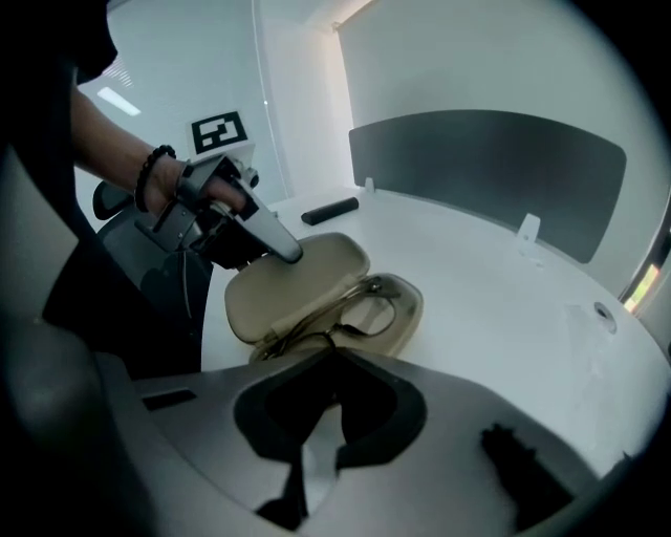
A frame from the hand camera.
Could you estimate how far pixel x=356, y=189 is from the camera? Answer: Looks like 65.8 cm.
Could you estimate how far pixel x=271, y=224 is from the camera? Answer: Looks like 14.7 cm.
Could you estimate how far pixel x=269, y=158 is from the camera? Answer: Looks like 65.6 cm.
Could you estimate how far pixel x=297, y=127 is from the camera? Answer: Looks like 62.3 cm.
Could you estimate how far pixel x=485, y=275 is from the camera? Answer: Looks like 18.1 cm.
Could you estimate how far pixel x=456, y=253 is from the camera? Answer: Looks like 22.9 cm.
